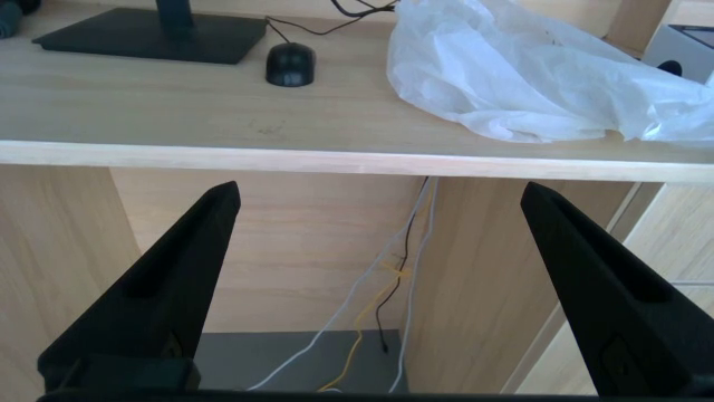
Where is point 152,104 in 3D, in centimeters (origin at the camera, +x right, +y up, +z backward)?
(-18.1, 9.2, -32.0)

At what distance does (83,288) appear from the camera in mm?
720

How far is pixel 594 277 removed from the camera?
3.66 inches

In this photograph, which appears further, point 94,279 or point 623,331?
point 94,279

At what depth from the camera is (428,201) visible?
834 mm

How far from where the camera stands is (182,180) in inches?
32.71

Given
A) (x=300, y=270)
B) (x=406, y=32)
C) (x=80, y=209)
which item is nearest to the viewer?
(x=406, y=32)

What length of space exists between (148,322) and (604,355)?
0.10m

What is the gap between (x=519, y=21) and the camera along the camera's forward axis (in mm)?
489

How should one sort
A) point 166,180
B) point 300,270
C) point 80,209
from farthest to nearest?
point 300,270 > point 166,180 > point 80,209

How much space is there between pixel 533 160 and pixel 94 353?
29.5 cm

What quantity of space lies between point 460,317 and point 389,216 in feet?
1.02

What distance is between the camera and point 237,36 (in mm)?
487

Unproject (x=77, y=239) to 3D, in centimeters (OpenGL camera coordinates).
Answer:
(-54.1, -6.1, -69.9)

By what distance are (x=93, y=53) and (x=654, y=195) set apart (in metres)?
0.61

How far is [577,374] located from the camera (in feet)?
1.69

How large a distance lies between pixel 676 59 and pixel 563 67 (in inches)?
12.37

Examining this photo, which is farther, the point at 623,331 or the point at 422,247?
the point at 422,247

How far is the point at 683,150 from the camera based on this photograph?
0.31m

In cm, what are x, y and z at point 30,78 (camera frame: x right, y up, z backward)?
(-31.3, 12.5, -34.6)

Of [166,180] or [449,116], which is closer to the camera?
[449,116]

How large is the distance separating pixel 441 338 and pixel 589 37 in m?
0.63

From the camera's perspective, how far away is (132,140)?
10.43 inches
